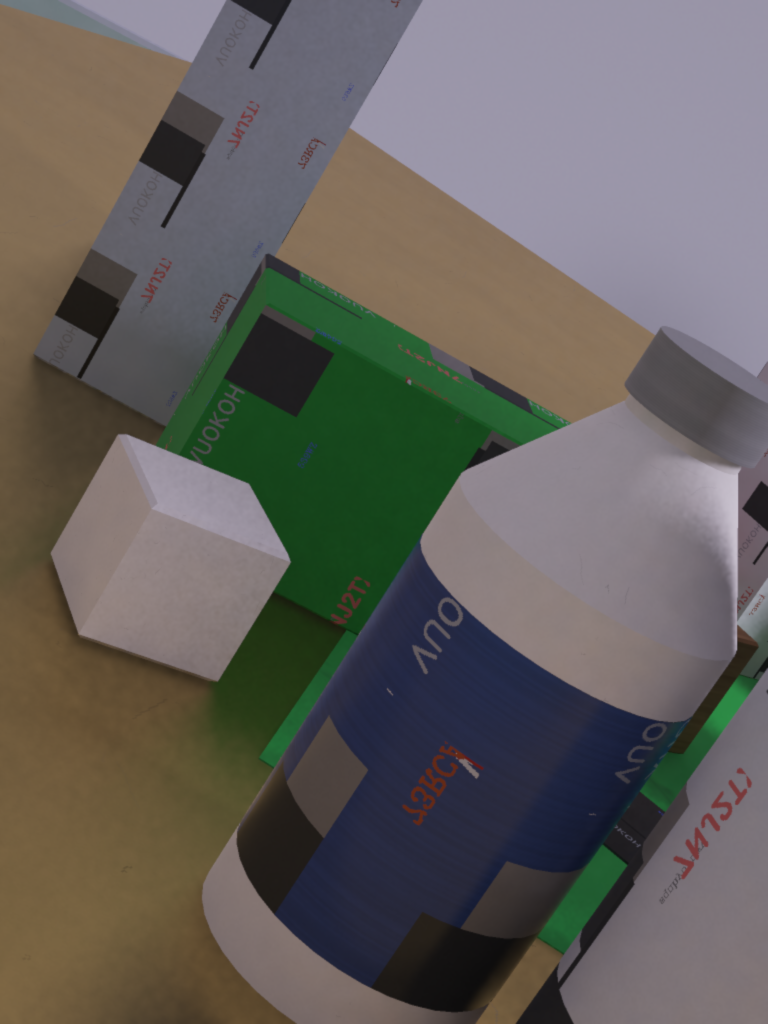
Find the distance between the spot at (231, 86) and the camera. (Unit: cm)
I'd estimate 61.6 cm.

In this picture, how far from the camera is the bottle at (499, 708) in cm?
I'd estimate 35.6 cm.

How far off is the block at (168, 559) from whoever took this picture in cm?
That's 47.2 cm.

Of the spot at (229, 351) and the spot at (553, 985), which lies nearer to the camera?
The closer one is the spot at (553, 985).

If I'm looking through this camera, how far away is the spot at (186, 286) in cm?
63.8 cm from the camera.

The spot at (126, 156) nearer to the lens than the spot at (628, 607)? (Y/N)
N

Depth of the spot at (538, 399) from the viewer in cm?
Maybe 104.5 cm.

